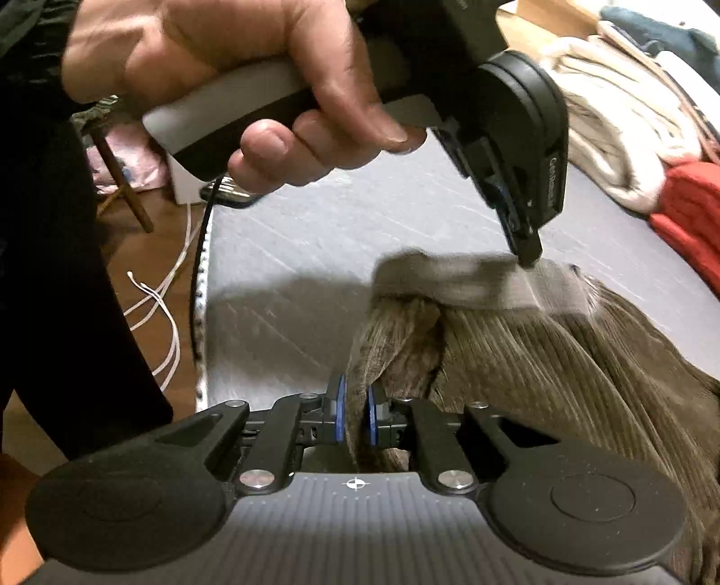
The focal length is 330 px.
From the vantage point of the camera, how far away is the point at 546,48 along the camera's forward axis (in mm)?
766

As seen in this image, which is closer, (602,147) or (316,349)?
(316,349)

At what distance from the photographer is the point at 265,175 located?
135mm

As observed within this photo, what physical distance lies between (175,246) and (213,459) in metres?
0.95

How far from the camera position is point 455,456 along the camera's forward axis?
2.58 inches

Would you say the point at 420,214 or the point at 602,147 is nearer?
the point at 420,214

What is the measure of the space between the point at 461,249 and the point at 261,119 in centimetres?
27.9

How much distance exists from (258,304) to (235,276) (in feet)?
0.15

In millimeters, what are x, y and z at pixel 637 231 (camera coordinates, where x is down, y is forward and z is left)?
(-143, 486, -557)

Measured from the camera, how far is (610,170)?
26.37 inches

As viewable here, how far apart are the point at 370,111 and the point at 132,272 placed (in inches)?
35.77

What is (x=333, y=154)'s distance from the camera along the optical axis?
0.433ft

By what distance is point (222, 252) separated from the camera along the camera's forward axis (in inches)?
12.44

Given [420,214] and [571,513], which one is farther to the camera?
[420,214]

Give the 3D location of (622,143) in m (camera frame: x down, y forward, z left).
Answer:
(-0.420, 0.606, -0.699)

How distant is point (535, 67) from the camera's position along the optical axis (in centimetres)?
10.2

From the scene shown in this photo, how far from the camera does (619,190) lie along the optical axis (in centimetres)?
62.2
